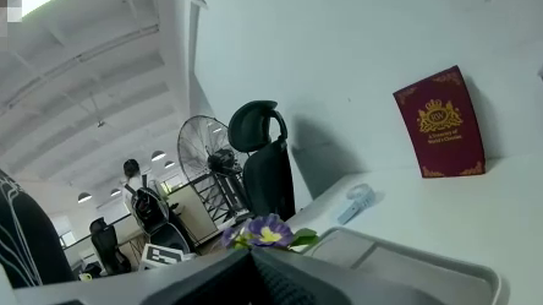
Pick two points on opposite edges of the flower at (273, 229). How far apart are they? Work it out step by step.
True size ≈ 5.9 cm
Opposite edges: (247, 228), (290, 231)
Size in pixels = √((290 − 247)² + (231 − 228)²) = 43 px
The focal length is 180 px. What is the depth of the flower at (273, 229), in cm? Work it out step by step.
Distance = focal length × true size ÷ size in pixels = 180 × 5.9 ÷ 43 = 24.7 cm
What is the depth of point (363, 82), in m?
0.459
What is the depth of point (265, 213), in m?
0.520
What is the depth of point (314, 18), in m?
0.485
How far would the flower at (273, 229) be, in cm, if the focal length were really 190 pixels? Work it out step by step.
Distance = focal length × true size ÷ size in pixels = 190 × 5.9 ÷ 43 = 26.1 cm
